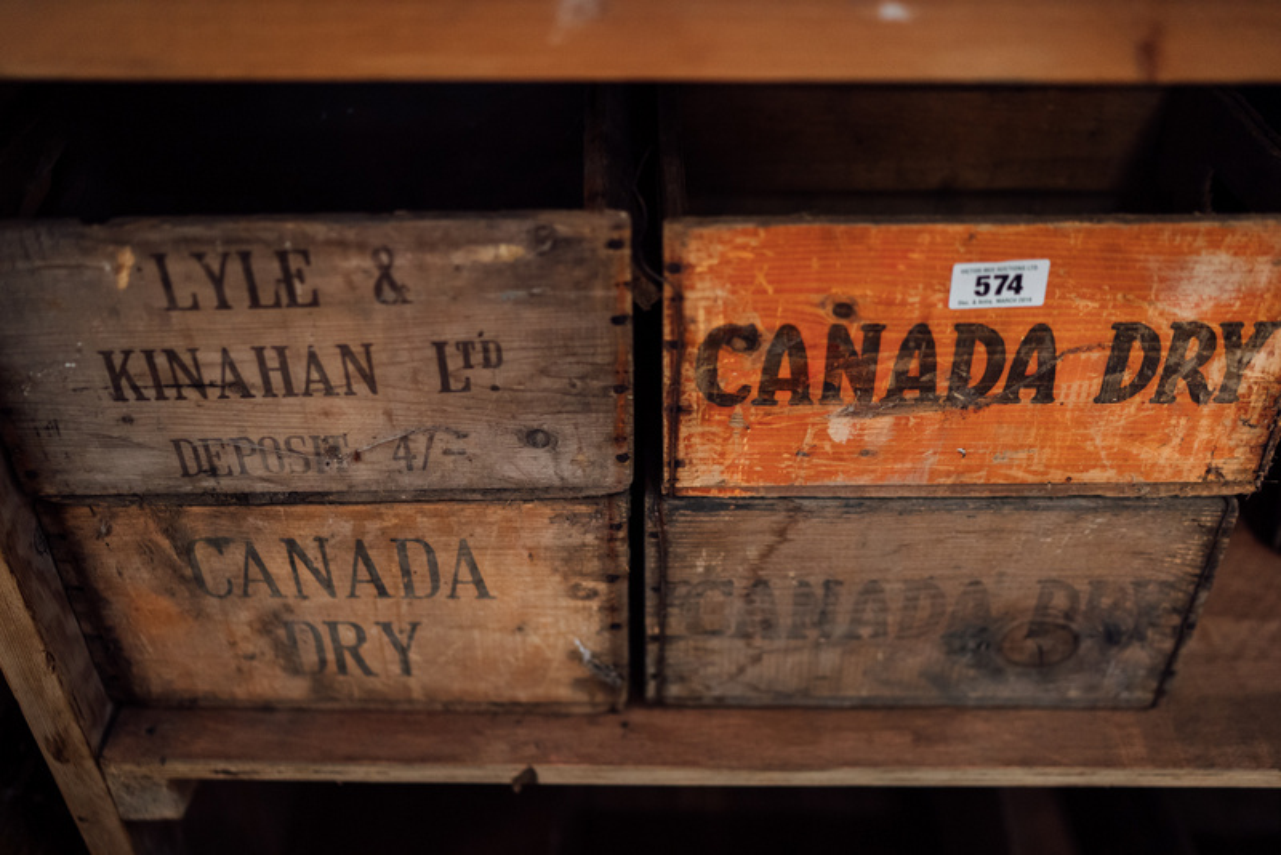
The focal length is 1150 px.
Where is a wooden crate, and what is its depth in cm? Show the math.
Location: (924, 599)
Endpoints: (650, 609), (1208, 585)
Apparent size = sqrt((1208 - 650)^2 + (609 - 585)^2) = 559 px
Real size: about 43.0 cm
Distance from the camera = focal length * real size / apparent size = 1150 * 43.0 / 559 = 88.5 cm
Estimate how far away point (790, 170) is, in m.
1.161
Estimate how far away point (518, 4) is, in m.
0.612
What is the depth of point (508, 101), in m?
1.096
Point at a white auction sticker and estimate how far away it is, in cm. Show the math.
Location: (999, 284)
Endpoints: (951, 289), (1049, 279)
Apparent size = sqrt((1049 - 951)^2 + (289 - 279)^2) = 99 px
Real size: about 6.4 cm
Distance from the camera = focal length * real size / apparent size = 1150 * 6.4 / 99 = 74.3 cm
